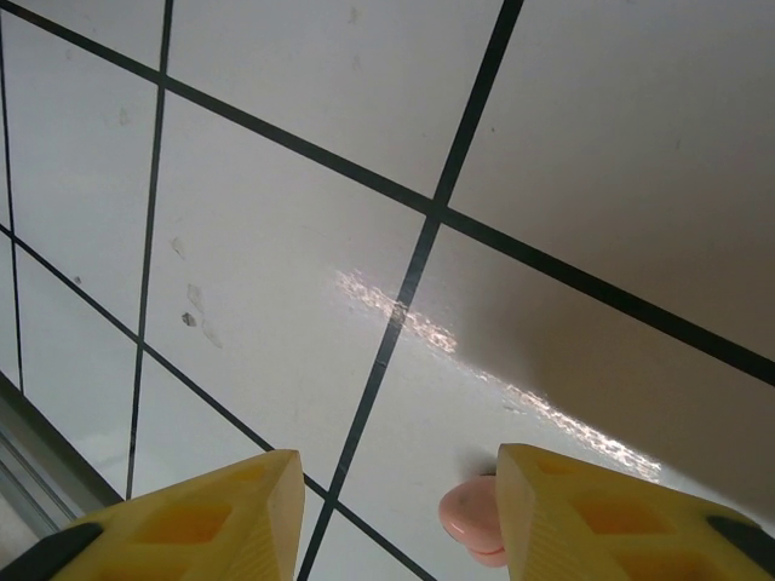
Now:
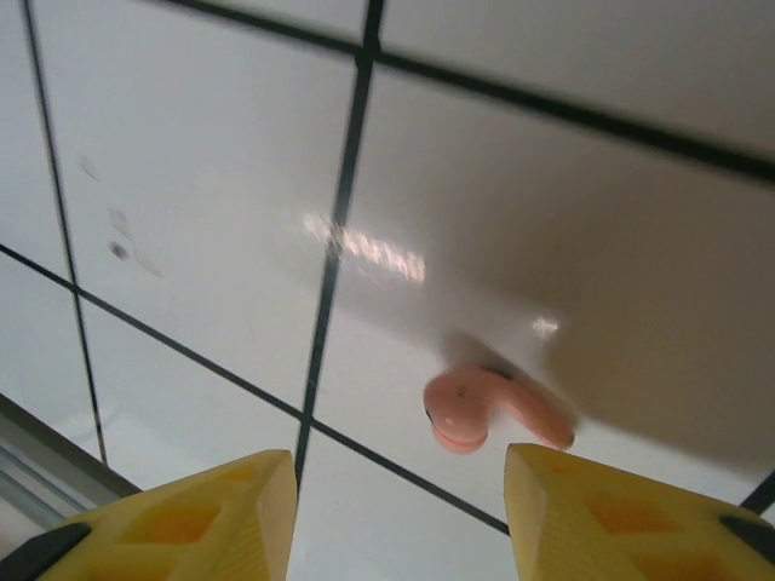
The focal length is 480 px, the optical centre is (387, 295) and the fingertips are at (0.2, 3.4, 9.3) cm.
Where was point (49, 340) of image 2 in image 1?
[104, 381]
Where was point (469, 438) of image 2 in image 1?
[483, 548]
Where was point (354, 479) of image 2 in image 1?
[365, 564]
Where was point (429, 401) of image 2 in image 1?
[446, 510]
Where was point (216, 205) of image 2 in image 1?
[284, 299]
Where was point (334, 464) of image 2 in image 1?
[350, 546]
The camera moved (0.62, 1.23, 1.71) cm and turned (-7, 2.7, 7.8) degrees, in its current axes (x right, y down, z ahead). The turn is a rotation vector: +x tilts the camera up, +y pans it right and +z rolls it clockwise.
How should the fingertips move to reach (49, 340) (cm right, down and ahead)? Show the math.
In image 1: (104, 381)
Lens distortion: small
With the camera's turn undone = (104, 381) rotated by (7, -2.7, -7.8) degrees = (89, 363)
Parallax in x = 89 - 49 = 40 px
Pixels from centre = 89 - 387 = -298 px
Depth = (focal length · move right - pixels from centre · move ahead) / parallax = (480 · 0.62 - (-298) · 1.71) / 40 = (297.6 - (-509.58)) / 40 = 807.18 / 40 = 20.2 cm
Right of the camera ≈ -14.4 cm
Down from the camera ≈ 1.9 cm
Offset = (right, down, depth) - fingertips = (-14.4, 1.9, 20.2) - (0.2, 3.4, 9.3) = (-14.6, -1.5, 10.9) cm
Between the fingers? no
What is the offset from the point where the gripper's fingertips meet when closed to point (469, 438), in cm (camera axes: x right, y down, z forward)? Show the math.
In image 1: (483, 548)
Lens distortion: small, but there's too little parallax to triangulate reliably
Depth by eye ≈ 10.6 cm
Right of the camera = (x - centre x) · depth / focal length = (469 - 387) · 10.6 / 480 = 1.8 cm
Down from the camera = (y - centre y) · depth / focal length = (438 - 295) · 10.6 / 480 = 3.2 cm
Offset = (right, down, depth) - fingertips = (1.8, 3.2, 10.6) - (0.2, 3.4, 9.3) = (1.6, -0.2, 1.3) cm
Between the fingers? maybe
